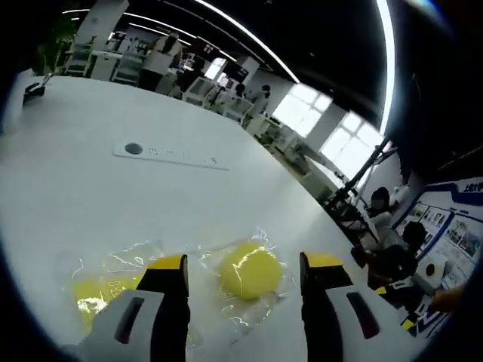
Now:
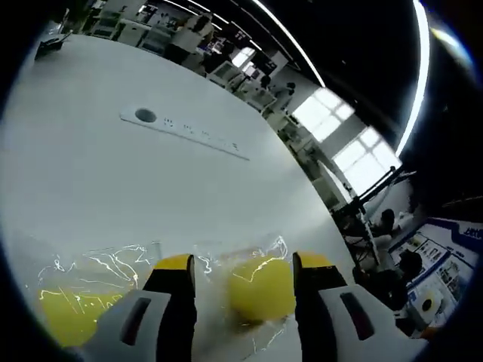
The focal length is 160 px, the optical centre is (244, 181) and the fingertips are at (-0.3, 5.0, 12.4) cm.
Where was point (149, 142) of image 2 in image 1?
[141, 171]
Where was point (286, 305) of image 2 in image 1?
[274, 284]
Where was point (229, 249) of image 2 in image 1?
[219, 242]
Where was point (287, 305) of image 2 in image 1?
[274, 284]
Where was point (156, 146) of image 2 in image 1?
[147, 173]
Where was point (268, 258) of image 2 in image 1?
[254, 246]
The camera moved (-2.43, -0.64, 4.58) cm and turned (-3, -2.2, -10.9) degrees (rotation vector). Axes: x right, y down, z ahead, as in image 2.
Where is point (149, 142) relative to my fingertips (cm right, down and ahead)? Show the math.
Match in image 1: (141, 171)
Lens distortion: too large to triangulate
Estimated depth ≈ 19.8 cm
Right of the camera ≈ -13.8 cm
Down from the camera ≈ -5.6 cm
From the fingertips = (right, down, depth) - fingertips = (-13.8, -5.6, 19.8) - (-0.3, 5.0, 12.4) = (-13.5, -10.6, 7.4) cm
Between the fingers? no
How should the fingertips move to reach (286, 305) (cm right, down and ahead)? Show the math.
Match in image 1: (274, 284)
Lens distortion: too large to triangulate
Estimated depth ≈ 12.9 cm
Right of the camera ≈ 4.5 cm
Down from the camera ≈ 13.4 cm
From the fingertips = (right, down, depth) - fingertips = (4.5, 13.4, 12.9) - (-0.3, 5.0, 12.4) = (4.8, 8.4, 0.5) cm
Between the fingers? no
